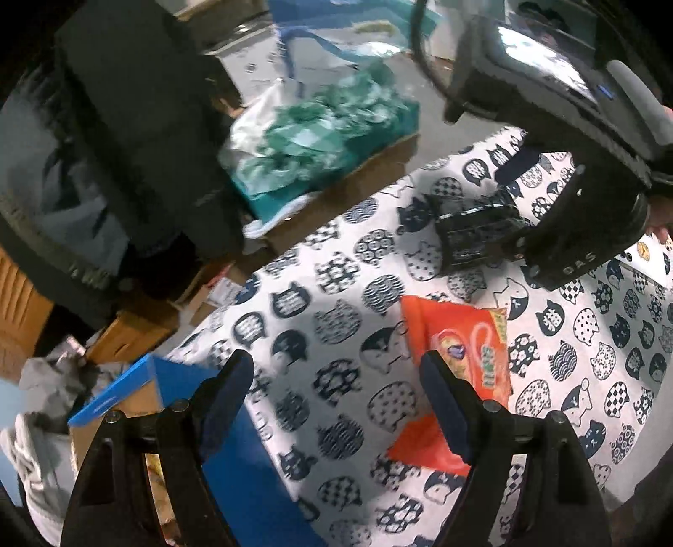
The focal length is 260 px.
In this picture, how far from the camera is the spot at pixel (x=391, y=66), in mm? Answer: The camera is 273 millimeters from the spot at pixel (x=391, y=66).
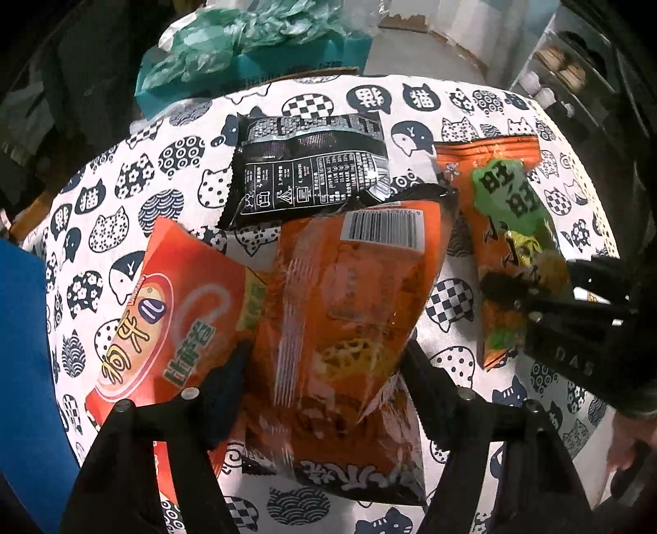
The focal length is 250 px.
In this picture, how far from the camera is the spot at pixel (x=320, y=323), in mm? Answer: The camera is 86 millimeters from the spot at pixel (x=320, y=323).
